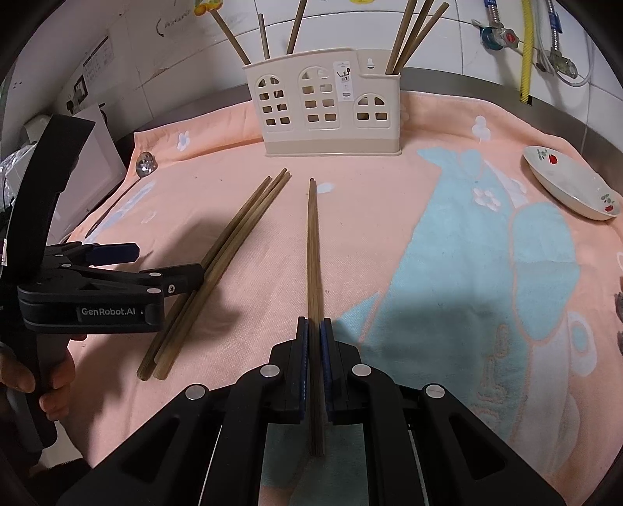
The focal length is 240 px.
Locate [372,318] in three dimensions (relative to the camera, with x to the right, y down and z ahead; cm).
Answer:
(3.4, 3.0, 13.0)

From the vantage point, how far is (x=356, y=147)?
27.4cm

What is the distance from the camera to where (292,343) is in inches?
3.83

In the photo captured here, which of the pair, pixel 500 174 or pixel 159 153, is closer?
pixel 500 174

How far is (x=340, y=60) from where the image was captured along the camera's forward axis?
190 millimetres

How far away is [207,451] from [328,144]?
1.037ft

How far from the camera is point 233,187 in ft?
0.885

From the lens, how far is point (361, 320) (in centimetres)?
13.0

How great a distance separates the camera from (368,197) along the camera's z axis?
0.210m

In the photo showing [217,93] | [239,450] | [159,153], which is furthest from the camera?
[159,153]

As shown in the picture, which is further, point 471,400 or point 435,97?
point 435,97

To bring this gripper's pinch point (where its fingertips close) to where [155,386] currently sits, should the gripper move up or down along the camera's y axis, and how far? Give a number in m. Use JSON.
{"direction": "down", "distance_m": 0.040}

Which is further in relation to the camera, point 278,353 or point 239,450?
point 278,353

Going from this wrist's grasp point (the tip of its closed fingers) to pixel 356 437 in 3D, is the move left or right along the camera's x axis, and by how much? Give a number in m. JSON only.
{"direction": "right", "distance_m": 0.020}

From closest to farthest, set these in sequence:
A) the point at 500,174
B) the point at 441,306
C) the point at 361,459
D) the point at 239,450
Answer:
1. the point at 239,450
2. the point at 361,459
3. the point at 441,306
4. the point at 500,174

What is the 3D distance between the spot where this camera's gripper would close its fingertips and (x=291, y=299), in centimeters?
2.7

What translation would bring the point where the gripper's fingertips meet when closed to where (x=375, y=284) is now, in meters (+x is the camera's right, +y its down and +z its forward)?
(0.039, -0.024, 0.016)

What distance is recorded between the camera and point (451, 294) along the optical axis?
5.07 inches

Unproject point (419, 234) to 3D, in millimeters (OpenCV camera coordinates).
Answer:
(83, -23, 169)

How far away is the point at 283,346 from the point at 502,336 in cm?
12.4

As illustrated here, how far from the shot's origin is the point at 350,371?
76mm

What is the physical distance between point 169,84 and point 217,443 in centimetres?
60.3

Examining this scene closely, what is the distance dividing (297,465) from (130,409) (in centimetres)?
11.4

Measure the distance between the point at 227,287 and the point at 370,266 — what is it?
3.91 inches

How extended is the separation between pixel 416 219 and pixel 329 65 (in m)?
0.197

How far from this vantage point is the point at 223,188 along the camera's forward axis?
0.270 metres

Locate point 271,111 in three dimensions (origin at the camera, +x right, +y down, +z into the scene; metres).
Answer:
(-0.052, -0.201, 0.266)
